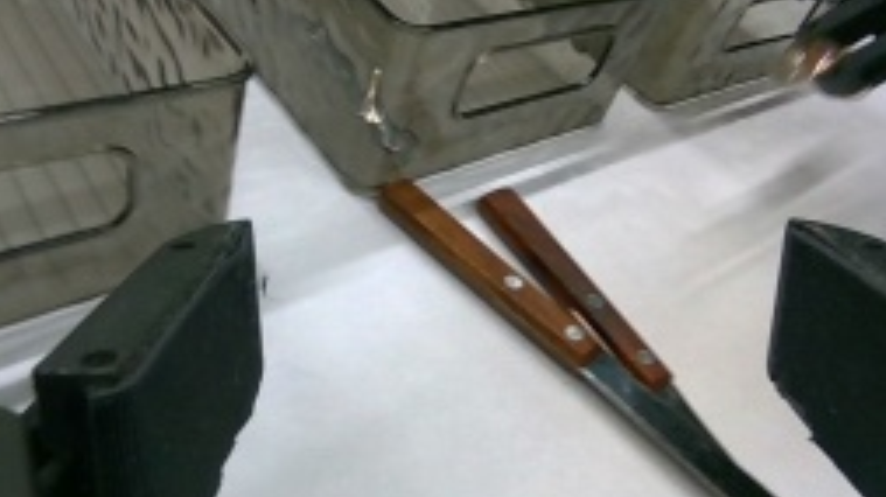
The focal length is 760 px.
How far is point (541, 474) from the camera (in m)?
0.23
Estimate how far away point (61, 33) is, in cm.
30.3
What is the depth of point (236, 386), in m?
0.09
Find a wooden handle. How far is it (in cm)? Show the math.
Location: (506, 211)
Edges: (490, 194), (658, 386)
Size in the image = √((658 − 490)² + (386 − 194)²) = 255 px
Actual size ≈ 9.5 cm
Depth = focal length × actual size / size in the image = 760 × 9.5 / 255 = 28.3 cm
